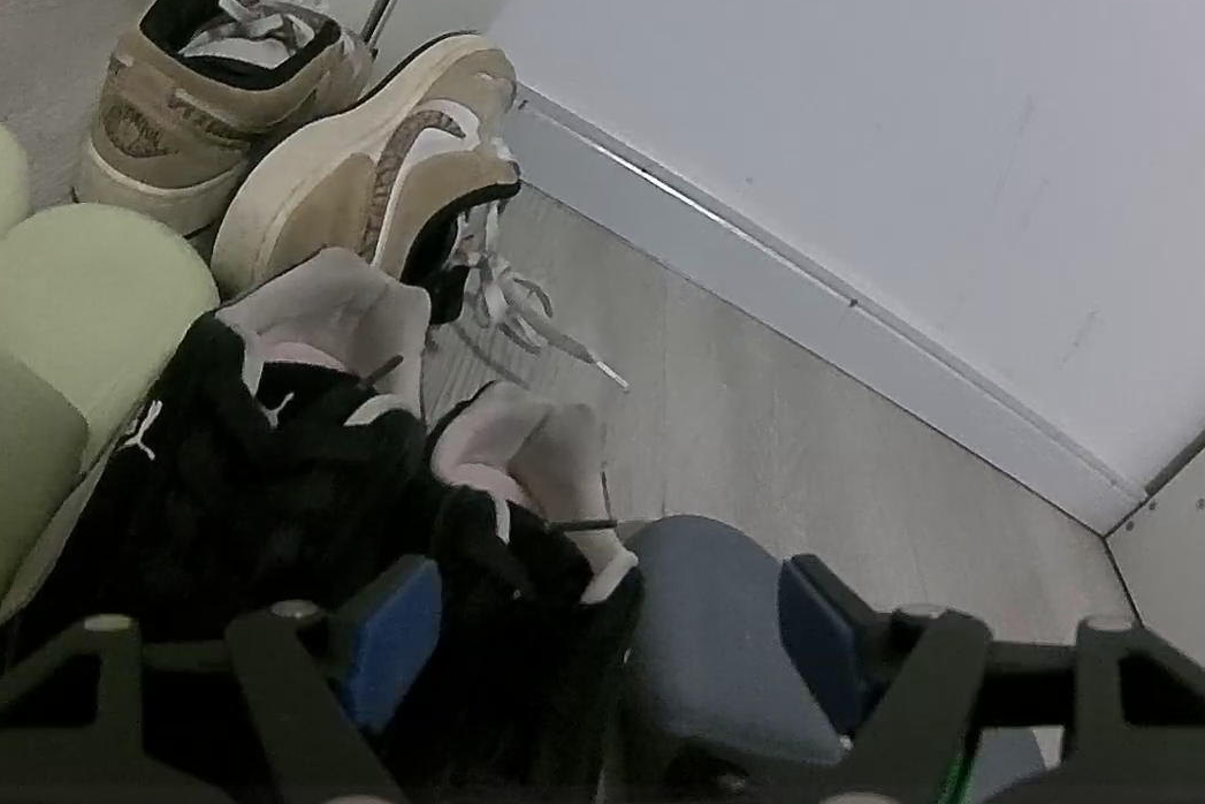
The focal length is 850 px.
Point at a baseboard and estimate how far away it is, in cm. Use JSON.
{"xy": [607, 181], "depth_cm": 57.8}
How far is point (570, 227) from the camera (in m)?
0.58
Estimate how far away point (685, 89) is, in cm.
54.9
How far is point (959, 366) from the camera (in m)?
0.65
